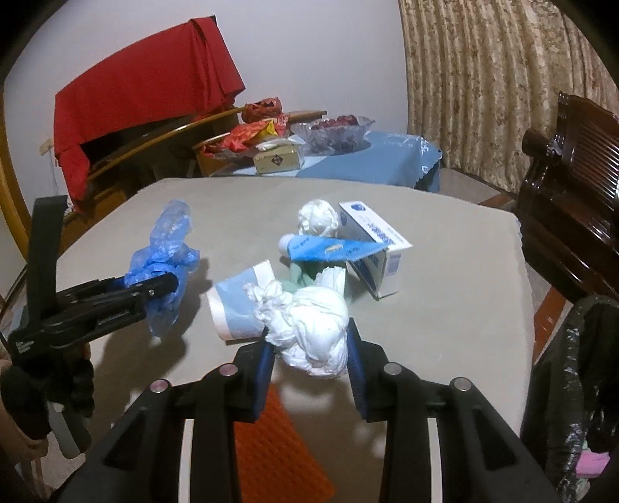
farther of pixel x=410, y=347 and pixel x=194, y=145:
Pixel x=194, y=145
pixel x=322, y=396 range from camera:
164 mm
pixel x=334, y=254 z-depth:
207 mm
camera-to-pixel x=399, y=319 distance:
207 mm
